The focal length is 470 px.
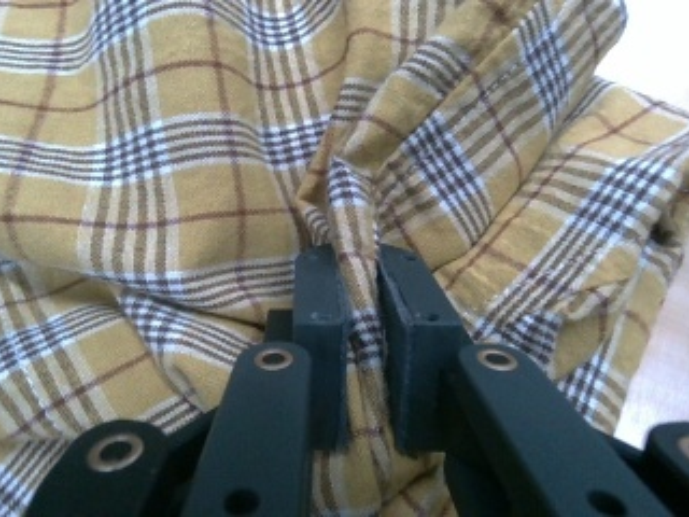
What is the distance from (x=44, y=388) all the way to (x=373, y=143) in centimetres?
8.3

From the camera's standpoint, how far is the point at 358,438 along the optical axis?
80mm

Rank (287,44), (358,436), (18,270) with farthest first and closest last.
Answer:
(287,44), (18,270), (358,436)

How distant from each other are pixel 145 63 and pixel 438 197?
0.073m

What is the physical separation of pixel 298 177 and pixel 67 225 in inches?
2.00

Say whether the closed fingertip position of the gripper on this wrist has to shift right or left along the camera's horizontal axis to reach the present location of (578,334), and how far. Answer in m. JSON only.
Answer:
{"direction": "right", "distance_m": 0.045}

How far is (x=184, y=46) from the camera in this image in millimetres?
102

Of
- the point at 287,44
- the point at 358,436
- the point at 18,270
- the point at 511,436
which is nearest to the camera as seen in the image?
the point at 511,436

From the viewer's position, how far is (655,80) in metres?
0.153

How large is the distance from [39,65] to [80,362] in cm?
9.4

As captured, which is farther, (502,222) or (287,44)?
(287,44)

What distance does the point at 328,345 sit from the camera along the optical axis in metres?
0.077

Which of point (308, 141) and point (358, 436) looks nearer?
point (358, 436)

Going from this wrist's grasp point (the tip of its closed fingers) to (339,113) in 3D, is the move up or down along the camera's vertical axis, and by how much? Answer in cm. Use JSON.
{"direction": "up", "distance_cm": 4.2}

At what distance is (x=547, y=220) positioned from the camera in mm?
105

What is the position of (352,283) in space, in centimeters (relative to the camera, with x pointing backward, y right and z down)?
(-9.0, 0.1, 0.5)

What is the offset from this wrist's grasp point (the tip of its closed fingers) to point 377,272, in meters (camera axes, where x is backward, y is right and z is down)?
(0.019, 0.005, -0.004)

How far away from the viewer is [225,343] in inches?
3.55

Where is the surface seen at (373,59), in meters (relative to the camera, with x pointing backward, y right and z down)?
(-0.115, 0.007, -0.049)

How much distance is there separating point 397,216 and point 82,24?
115 millimetres

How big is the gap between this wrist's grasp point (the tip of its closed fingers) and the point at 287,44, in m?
0.071

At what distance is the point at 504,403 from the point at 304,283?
40mm

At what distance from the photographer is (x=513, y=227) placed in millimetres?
107

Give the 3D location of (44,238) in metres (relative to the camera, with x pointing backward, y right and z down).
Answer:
(-0.091, -0.061, -0.004)

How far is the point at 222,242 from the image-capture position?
0.311ft

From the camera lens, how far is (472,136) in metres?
0.102

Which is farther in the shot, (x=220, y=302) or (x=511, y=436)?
(x=220, y=302)
